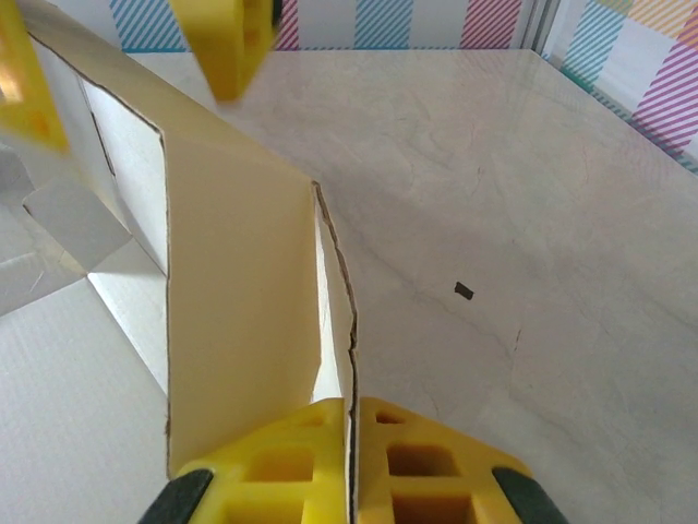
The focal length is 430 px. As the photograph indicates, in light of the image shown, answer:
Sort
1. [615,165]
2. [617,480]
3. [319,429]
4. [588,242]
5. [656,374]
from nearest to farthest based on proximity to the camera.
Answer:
[319,429] < [617,480] < [656,374] < [588,242] < [615,165]

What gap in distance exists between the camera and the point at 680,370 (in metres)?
0.250

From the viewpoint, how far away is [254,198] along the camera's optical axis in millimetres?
91

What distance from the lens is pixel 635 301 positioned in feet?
0.945

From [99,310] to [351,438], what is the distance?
24.6 cm

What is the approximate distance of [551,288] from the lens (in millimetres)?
294

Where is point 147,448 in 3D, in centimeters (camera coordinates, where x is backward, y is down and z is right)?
(-20.6, 8.9, -9.5)

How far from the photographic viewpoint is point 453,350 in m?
0.254

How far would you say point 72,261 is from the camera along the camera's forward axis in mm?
289

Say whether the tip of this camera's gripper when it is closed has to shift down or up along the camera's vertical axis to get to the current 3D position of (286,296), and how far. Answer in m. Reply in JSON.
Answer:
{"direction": "up", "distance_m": 0.027}

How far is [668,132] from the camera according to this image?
1.533 ft

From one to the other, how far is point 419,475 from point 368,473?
1.5 cm

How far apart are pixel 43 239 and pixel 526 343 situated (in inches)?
13.26

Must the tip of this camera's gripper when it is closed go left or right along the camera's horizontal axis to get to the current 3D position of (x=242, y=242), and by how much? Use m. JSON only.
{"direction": "left", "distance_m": 0.023}

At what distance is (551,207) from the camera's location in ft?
1.186

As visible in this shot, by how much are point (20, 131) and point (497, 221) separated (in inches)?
12.26

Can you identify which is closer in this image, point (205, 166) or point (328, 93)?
point (205, 166)

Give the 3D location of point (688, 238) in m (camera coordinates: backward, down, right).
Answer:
(-0.340, -0.020, 0.276)

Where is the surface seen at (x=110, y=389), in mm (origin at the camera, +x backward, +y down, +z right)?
(-227, 67, -124)

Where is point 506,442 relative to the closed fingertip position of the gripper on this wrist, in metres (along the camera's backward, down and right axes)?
(-0.123, 0.056, 0.081)

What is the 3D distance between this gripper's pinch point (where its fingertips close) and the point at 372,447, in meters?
0.024

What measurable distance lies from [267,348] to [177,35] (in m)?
0.675

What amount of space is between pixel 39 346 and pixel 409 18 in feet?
2.131

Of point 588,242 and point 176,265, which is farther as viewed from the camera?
point 588,242

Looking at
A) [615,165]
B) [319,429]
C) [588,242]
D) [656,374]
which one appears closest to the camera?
[319,429]

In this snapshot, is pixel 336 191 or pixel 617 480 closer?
pixel 617 480

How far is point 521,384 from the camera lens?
0.240 meters
